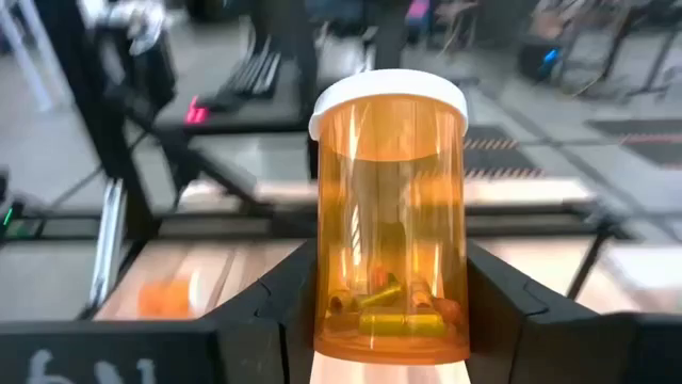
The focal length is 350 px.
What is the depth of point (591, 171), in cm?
238.4
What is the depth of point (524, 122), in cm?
317.8
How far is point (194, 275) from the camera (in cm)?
40.7
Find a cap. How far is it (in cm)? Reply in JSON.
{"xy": [385, 81], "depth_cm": 8.9}
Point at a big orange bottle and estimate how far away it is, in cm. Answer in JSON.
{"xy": [389, 116], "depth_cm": 8.8}
